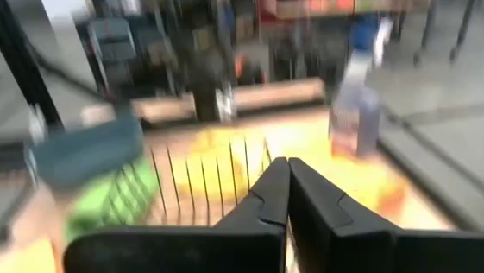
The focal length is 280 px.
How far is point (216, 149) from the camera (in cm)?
55.7
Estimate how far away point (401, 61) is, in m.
3.192
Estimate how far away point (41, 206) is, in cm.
49.3
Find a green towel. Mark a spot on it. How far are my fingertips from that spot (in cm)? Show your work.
Where the fingertips would meet: pixel (290, 166), depth ≈ 10.9 cm
Green towel: pixel (115, 200), depth ≈ 43.2 cm
Forward = object depth - fingertip depth = 43.2 - 10.9 = 32.3 cm
Right of the fingertips ≈ -24.2 cm
Down from the fingertips ≈ 10.9 cm
Total distance = √(forward² + right² + down²) = √(32.3² + (-24.2)² + 10.9²) = 41.8 cm
